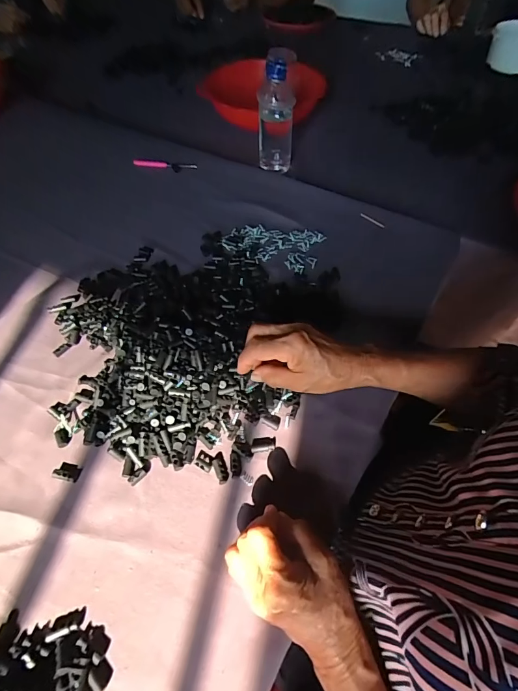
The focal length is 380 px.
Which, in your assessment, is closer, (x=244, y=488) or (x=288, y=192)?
(x=244, y=488)

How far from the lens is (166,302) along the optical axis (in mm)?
501

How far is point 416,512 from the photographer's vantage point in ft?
0.984

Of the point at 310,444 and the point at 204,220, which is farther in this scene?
the point at 204,220

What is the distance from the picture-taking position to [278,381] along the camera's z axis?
1.264 ft

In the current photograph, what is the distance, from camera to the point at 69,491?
378 millimetres

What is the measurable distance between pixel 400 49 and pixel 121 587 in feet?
4.462

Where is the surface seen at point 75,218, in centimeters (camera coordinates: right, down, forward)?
(-31.2, -21.6, 64.8)

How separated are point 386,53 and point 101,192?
866mm

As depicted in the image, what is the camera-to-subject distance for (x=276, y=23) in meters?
1.145

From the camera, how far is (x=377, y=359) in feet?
1.238

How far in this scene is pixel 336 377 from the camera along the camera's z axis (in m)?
0.366

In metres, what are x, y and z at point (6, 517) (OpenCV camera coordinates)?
(-0.241, 0.164, 0.363)

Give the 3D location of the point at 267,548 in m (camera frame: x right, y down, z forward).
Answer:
(0.007, 0.154, 0.289)

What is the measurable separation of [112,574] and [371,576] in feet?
0.734

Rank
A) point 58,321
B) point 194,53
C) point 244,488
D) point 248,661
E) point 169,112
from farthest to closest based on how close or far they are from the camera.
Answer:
point 194,53 > point 169,112 > point 58,321 > point 244,488 > point 248,661

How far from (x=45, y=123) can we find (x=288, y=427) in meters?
0.763

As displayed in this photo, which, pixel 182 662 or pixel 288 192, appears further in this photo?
pixel 288 192

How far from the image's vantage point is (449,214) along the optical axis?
79.7 cm

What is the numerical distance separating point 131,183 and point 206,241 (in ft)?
0.782

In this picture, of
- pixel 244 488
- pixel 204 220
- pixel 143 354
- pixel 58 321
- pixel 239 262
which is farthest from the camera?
pixel 204 220

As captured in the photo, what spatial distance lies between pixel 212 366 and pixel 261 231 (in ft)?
0.876

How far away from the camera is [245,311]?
1.606 feet
